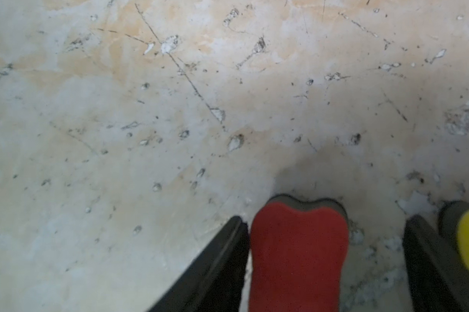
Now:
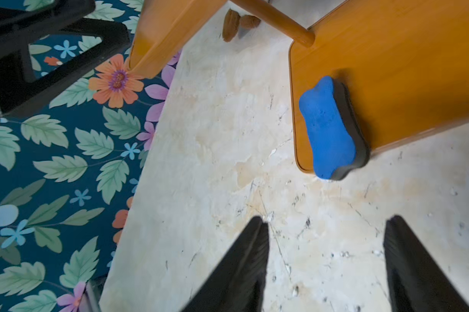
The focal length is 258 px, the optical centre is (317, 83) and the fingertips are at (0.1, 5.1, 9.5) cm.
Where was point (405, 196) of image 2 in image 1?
[427, 0]
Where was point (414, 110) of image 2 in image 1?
out of view
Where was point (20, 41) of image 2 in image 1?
out of view
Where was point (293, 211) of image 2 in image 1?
[227, 31]
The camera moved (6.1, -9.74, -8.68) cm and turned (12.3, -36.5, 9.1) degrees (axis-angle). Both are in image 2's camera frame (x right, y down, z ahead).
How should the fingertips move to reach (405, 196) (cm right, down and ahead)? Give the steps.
In image 1: (427, 0)
Lens distortion: small
With the camera's turn undone = (427, 0) rotated by (-12.3, 36.5, -9.1) degrees = (699, -22)
Disparity in x = 699 - 405 = 294 px
Pixels from centre = 699 - 317 = 382 px
Depth = (focal length * move right - pixels from centre * move ahead) / disparity = (258 * 6.1 - 382 * (-8.68)) / 294 = (1573.8 - (-3315.76)) / 294 = 4889.56 / 294 = 16.6 cm
Right of the camera: about 5.6 cm
Down from the camera: about 6.8 cm
From the fingertips = (right, down, depth) - fingertips = (5.6, 6.8, 16.6) - (0.1, 5.1, 9.5) = (5.5, 1.7, 7.1) cm
Between the fingers? no
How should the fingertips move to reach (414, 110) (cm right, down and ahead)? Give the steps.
In image 1: out of view, so can't triangulate
Depth: about 16.8 cm
Right of the camera: about 6.3 cm
Down from the camera: about 1.6 cm
From the fingertips = (right, down, depth) - fingertips = (6.3, 1.6, 16.8) - (0.1, 5.1, 9.5) = (6.2, -3.5, 7.3) cm
Between the fingers? no
